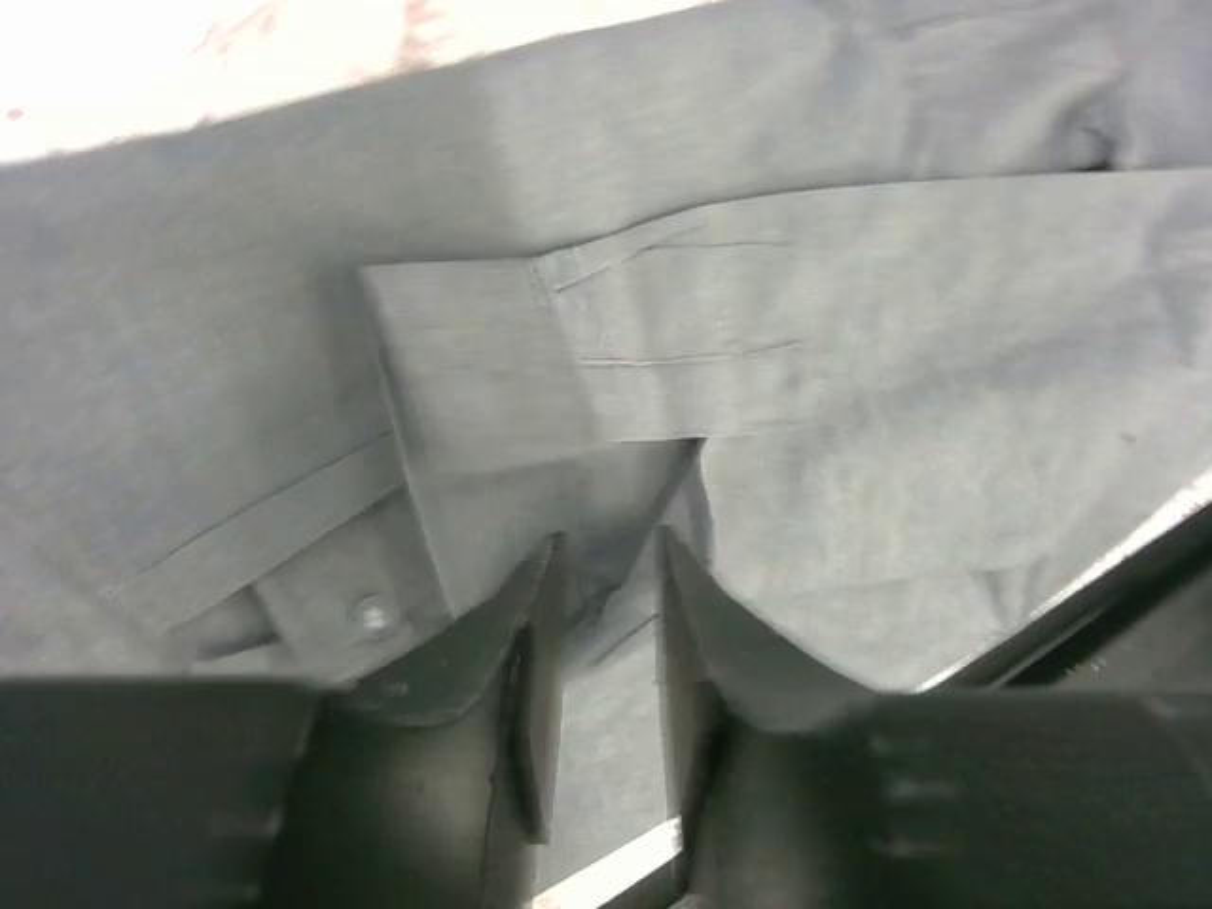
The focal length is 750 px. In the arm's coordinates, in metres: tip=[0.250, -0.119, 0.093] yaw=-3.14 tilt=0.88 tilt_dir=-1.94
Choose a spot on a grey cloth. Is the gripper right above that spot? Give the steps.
Grey cloth: at (675, 228)
Where the gripper would land: (505, 502)
Gap right in the image ≈ 0.053 m
Gap up in the image ≈ 0.082 m
Image right, in the arm's axes = (cos(yaw), sin(yaw)) = (cos(-3.14), sin(-3.14)) = (-1.000, -0.002)
Image up, in the arm's axes = (-sin(yaw), cos(yaw)) = (0.002, -1.000)
Move = gap right · image right + gap up · image up = 0.053 · (-1.000, -0.002) + 0.082 · (0.002, -1.000) = (-0.053, -0.082) m
New position = tip + move = (0.250, -0.119) + (-0.053, -0.082) = (0.197, -0.201) m
Distance to move = √((-0.053)² + (-0.082)²) = 0.098 m
Lined up (within 0.02 m)? 0.098 ≥ 0.02, so no
